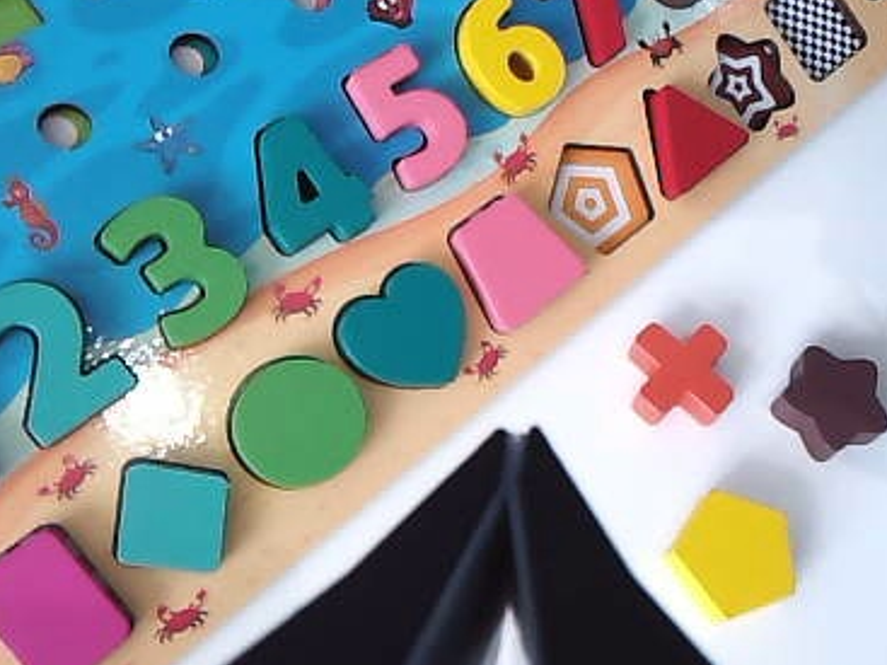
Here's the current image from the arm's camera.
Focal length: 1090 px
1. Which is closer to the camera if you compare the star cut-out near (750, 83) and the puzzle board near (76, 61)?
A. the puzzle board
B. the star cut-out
A. the puzzle board
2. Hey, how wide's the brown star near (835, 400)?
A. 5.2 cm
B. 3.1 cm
B. 3.1 cm
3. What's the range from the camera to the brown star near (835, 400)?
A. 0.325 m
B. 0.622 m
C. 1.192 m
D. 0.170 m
A. 0.325 m
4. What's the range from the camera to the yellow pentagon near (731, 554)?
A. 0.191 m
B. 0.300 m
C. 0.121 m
B. 0.300 m
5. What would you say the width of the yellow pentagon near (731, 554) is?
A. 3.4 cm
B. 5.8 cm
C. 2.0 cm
A. 3.4 cm
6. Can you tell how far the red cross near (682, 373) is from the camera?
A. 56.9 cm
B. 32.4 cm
B. 32.4 cm
